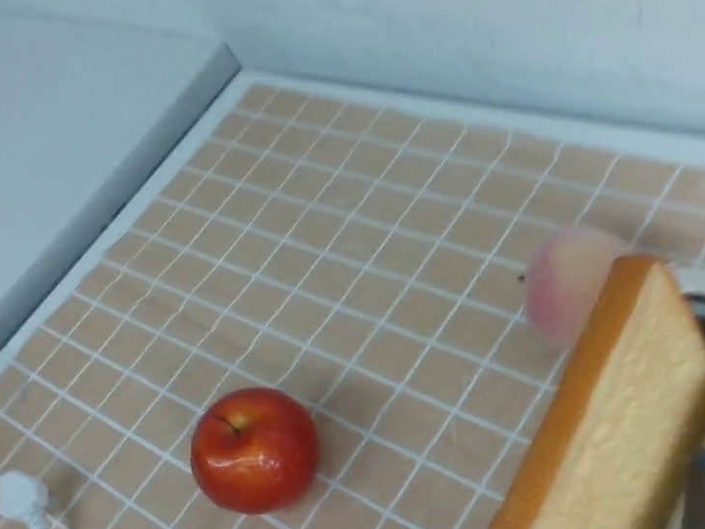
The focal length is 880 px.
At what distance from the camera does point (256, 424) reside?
57.1 centimetres

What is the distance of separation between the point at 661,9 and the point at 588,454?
0.400m

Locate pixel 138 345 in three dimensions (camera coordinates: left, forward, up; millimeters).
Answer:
(187, 797, -72)

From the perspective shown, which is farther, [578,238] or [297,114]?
[297,114]

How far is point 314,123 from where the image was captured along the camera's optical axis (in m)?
0.900

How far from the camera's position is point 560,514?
28.2 cm

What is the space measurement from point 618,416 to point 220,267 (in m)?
0.563

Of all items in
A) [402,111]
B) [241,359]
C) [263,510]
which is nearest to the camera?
[263,510]

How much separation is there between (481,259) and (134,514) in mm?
323

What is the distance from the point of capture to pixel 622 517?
0.976ft

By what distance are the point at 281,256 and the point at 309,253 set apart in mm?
29

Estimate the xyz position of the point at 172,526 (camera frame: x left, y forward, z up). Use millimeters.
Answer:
(129, 646, -189)

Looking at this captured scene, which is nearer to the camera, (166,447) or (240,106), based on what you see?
(166,447)

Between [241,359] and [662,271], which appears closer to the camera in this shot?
[662,271]

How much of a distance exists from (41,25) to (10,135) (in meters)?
0.236

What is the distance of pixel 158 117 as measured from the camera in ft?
3.153

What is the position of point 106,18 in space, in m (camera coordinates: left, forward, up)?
(0.298, 1.128, 0.301)

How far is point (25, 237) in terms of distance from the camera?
931 mm

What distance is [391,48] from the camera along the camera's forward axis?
0.813 metres

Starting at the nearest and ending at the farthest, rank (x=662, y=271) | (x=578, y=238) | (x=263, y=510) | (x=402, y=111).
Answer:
(x=662, y=271) → (x=578, y=238) → (x=263, y=510) → (x=402, y=111)

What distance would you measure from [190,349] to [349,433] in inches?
7.69

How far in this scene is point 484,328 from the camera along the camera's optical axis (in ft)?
2.074

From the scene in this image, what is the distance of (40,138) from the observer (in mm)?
1046
